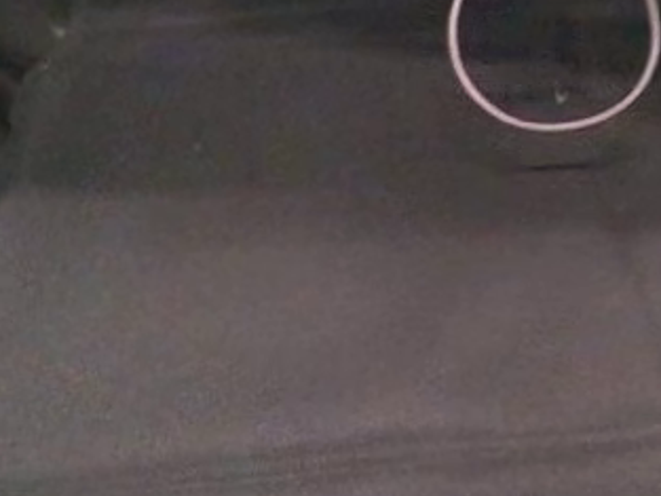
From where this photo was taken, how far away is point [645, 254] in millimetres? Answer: 310
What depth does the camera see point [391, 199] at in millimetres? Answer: 343
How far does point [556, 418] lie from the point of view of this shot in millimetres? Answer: 263
